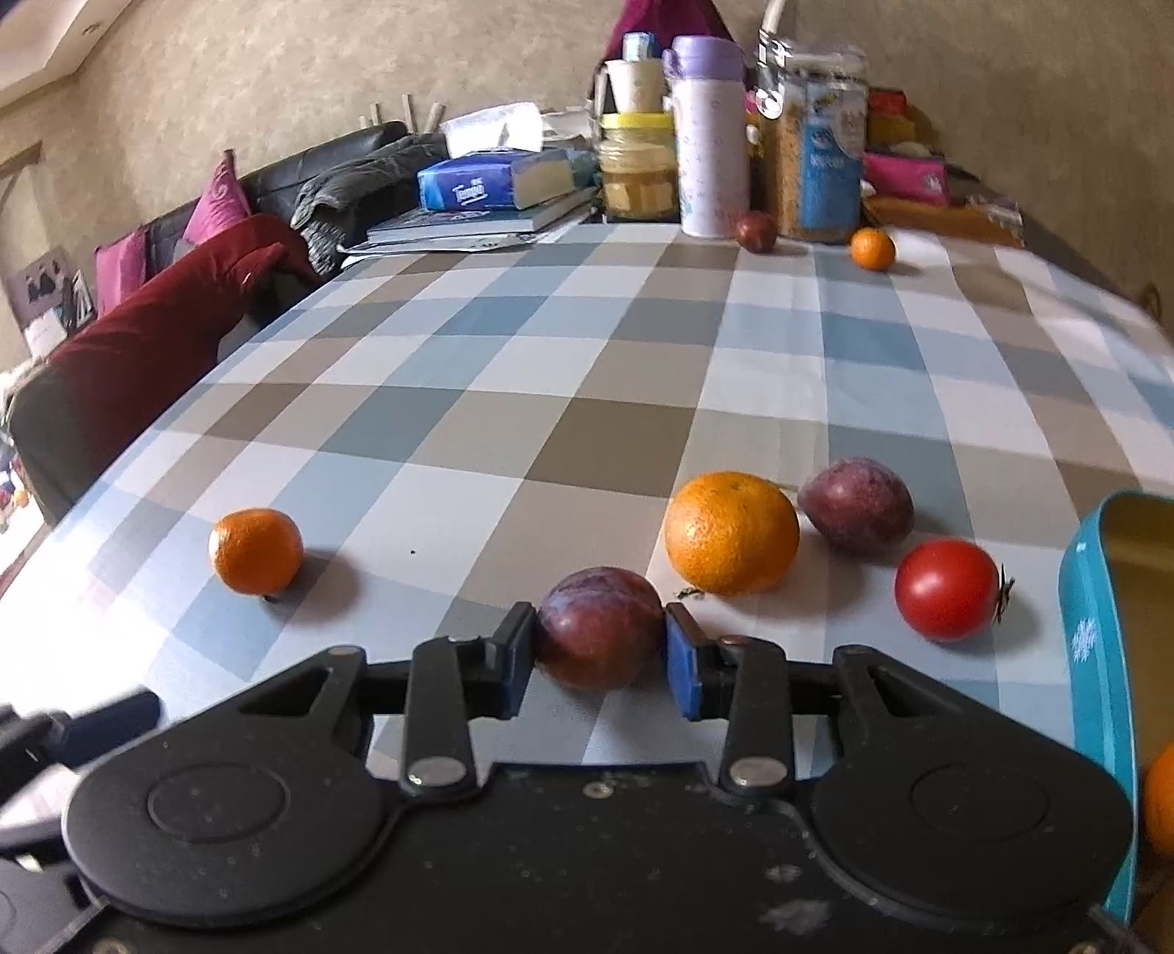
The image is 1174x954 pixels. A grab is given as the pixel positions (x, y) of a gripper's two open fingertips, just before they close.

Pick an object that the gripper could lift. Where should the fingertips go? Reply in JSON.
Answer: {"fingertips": [[635, 550], [823, 569]]}

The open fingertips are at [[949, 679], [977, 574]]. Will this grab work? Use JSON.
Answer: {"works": true}

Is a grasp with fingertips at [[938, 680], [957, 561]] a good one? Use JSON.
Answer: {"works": true}

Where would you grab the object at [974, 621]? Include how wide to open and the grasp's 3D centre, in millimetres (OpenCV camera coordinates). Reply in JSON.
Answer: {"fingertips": [[861, 601], [1018, 605]], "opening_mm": 64, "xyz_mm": [116, 41, 156]}

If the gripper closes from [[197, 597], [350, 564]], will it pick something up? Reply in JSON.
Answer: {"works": true}

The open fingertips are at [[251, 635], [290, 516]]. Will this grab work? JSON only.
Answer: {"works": true}

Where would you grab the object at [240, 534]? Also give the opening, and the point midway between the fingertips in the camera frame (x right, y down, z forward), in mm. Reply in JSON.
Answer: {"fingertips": [[229, 642], [291, 509]], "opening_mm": 74, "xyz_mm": [-145, 38, 198]}

